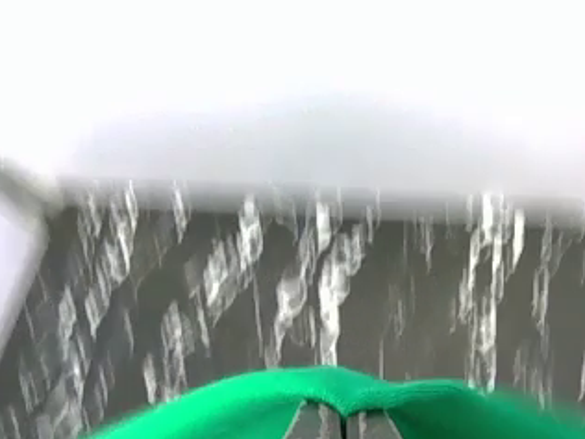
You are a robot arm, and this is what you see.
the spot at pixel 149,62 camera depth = 54.2 cm
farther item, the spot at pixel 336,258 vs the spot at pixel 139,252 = the spot at pixel 139,252
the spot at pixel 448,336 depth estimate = 56.6 cm
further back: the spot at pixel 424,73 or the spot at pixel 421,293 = the spot at pixel 421,293
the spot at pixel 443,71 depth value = 45.4 cm
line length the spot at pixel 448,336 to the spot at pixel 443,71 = 21.7 cm
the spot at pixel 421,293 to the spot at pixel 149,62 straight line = 27.5 cm
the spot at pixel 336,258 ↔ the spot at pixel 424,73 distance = 23.1 cm
